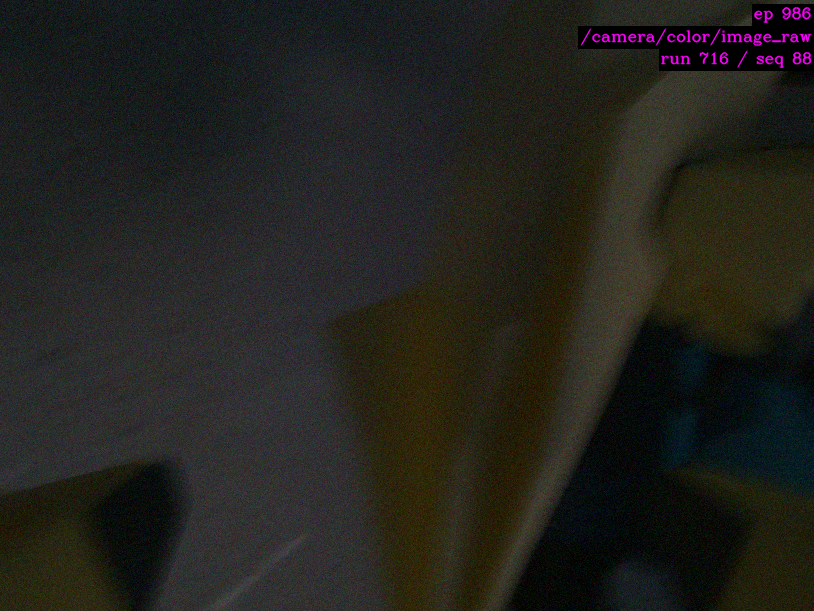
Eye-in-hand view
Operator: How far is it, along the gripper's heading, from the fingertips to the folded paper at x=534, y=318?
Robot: approximately 1.2 cm
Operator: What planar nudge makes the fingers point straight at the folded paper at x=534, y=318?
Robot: 2.2 cm to the right, then 3.0 cm up
